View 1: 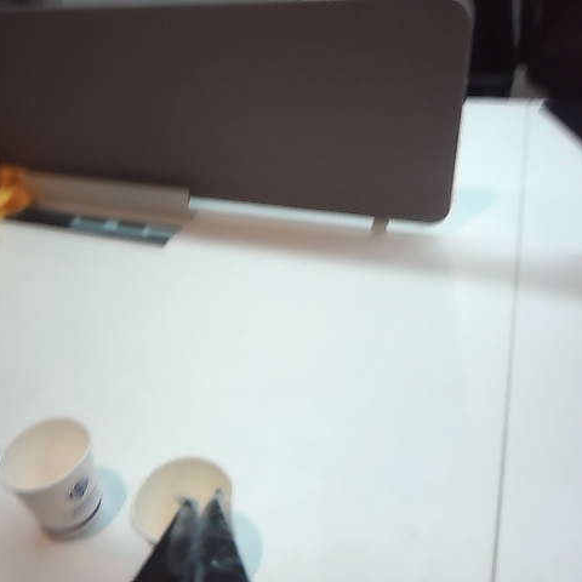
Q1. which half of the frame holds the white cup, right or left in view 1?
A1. left

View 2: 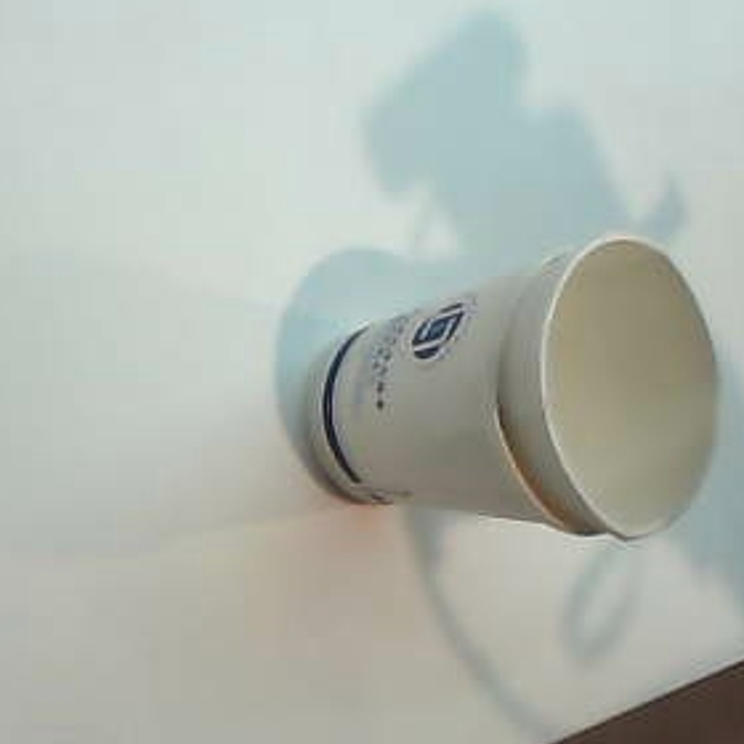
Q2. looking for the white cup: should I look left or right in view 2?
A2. right

